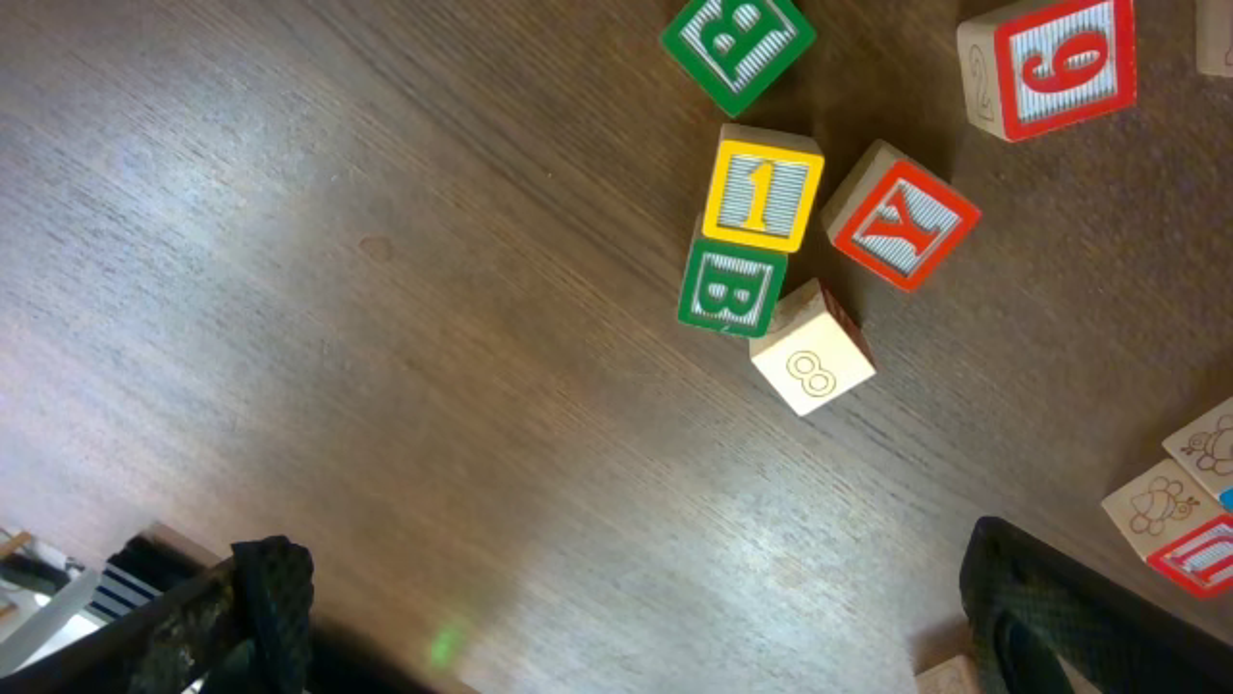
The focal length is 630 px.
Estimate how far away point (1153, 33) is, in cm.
17.6
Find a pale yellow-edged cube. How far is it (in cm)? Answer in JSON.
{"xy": [812, 357], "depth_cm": 20.7}
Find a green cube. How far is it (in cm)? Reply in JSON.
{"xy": [734, 272], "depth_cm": 19.7}
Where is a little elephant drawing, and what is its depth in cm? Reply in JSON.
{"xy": [1205, 442], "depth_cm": 22.0}
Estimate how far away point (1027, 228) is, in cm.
20.5
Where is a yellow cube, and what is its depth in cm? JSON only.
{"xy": [767, 162], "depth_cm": 18.0}
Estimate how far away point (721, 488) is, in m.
0.276
